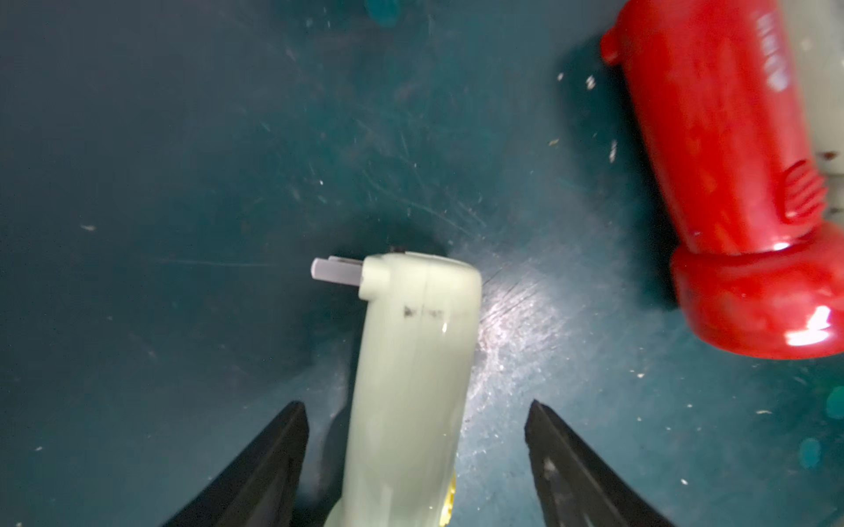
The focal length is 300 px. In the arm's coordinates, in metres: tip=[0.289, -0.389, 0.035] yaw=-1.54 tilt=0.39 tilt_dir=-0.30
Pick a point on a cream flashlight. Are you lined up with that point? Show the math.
Cream flashlight: at (411, 364)
Where the gripper would land: (417, 421)
Error right in the image ≈ -0.002 m
Error up in the image ≈ 0.021 m
Image right, in the arm's axes = (cos(yaw), sin(yaw)) = (cos(-1.54), sin(-1.54)) = (0.031, -1.000)
Image up, in the arm's axes = (-sin(yaw), cos(yaw)) = (1.000, 0.031)
Move = error right × image right + error up × image up = -0.002 × (0.031, -1.000) + 0.021 × (1.000, 0.031) = (0.021, 0.003) m
New position = tip + move = (0.289, -0.389) + (0.021, 0.003) = (0.310, -0.386) m
Length of the move = √(0.021² + 0.003²) = 0.021 m
Lined up (within 0.02 m)? 0.021 ≥ 0.02, so no
